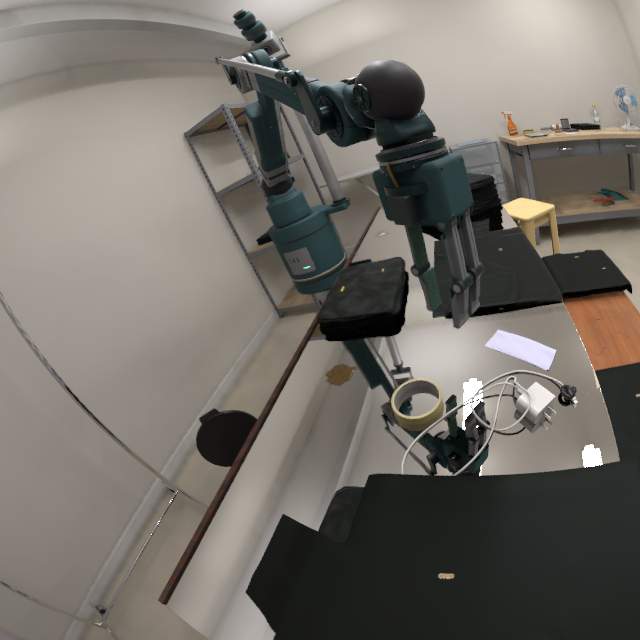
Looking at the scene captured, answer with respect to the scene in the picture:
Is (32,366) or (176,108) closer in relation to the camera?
(32,366)

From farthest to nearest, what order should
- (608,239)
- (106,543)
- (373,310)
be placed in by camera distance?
1. (608,239)
2. (106,543)
3. (373,310)

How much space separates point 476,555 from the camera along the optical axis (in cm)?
22.4

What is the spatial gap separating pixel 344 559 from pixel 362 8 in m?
3.359

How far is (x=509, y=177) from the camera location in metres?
2.157

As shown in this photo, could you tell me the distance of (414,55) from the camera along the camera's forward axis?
176.5 cm

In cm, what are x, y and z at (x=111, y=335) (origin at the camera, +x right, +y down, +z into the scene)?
(-112.8, 8.4, 132.8)

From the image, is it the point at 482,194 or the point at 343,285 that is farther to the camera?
the point at 482,194

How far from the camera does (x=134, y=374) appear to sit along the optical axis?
1423mm

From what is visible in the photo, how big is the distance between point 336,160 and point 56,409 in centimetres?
300.2

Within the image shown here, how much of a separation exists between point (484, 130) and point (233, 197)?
2.324 metres

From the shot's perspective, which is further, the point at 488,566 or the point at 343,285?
the point at 343,285

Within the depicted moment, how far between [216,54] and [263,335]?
9.110 feet

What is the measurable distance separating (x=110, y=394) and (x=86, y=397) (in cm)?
14.6

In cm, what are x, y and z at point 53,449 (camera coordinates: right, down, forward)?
(-128.6, 62.5, 91.8)

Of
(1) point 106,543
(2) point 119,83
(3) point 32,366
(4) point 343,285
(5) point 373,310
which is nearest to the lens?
(5) point 373,310

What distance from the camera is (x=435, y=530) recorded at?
272mm

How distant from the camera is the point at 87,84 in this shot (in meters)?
1.046

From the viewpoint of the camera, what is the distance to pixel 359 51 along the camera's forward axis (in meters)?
1.884

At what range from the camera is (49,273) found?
1024 mm

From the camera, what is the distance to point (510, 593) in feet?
0.547

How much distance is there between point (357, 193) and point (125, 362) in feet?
8.381

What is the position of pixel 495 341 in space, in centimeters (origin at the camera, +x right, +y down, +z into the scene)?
(33.1, 4.1, 49.0)
